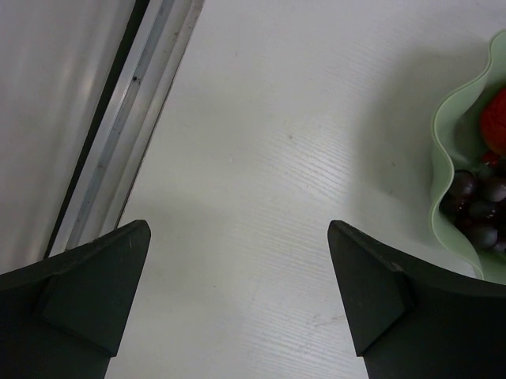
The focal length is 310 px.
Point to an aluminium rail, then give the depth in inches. 130,110, 9.3 in
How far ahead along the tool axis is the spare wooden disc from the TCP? spare wooden disc not found
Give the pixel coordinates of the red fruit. 497,121
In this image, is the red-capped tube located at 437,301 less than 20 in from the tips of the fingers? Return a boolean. can't see any red-capped tube
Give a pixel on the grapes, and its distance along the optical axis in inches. 474,207, 9.6 in
